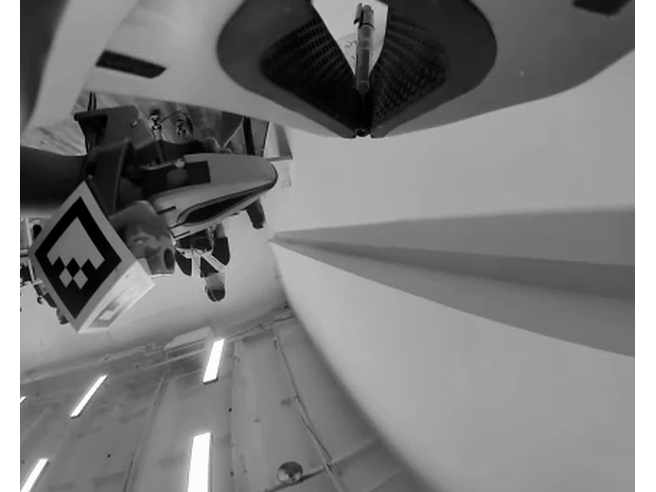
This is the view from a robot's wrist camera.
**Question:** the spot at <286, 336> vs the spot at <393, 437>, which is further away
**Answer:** the spot at <286, 336>

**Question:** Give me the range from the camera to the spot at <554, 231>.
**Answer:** roughly 27.7 cm

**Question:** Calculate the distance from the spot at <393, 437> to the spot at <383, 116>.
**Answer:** roughly 167.4 cm

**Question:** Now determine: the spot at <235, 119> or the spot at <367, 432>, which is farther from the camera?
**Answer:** the spot at <367, 432>

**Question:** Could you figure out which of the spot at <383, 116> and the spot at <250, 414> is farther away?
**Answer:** the spot at <250, 414>

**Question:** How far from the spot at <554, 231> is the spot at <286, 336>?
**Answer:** roughly 432.1 cm

